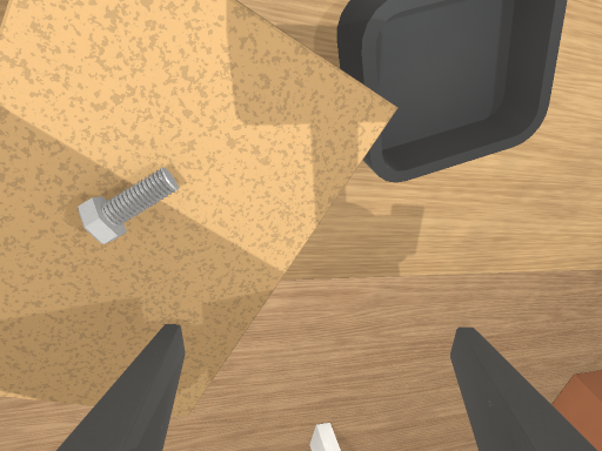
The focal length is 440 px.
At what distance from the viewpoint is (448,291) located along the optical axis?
1.36 m

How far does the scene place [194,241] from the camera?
145 millimetres

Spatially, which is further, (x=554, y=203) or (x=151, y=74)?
(x=554, y=203)

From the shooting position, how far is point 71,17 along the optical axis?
102 mm

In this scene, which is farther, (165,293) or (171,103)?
(165,293)

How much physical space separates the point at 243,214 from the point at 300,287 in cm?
104.0

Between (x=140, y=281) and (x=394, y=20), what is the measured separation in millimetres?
173

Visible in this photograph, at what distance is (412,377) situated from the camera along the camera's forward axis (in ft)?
5.14

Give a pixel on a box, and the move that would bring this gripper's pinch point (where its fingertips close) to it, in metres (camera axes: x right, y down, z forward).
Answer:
[127, 121], offset (-0.053, -0.064, -0.018)

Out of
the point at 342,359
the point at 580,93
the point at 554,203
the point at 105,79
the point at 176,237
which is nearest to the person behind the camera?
the point at 105,79

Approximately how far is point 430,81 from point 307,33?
0.08 metres

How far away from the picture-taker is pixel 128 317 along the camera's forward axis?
0.505 ft

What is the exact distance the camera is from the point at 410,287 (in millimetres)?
1301

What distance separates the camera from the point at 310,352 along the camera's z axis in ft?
4.36

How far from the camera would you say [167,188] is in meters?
0.12

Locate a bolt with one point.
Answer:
[125, 206]

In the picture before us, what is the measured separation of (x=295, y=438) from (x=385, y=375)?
0.40 m

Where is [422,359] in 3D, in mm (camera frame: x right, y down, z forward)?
(427, 472, 1527)

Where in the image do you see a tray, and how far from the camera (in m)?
(452, 75), 0.243 m

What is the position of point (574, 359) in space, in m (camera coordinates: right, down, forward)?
(1.170, 0.576, 1.862)
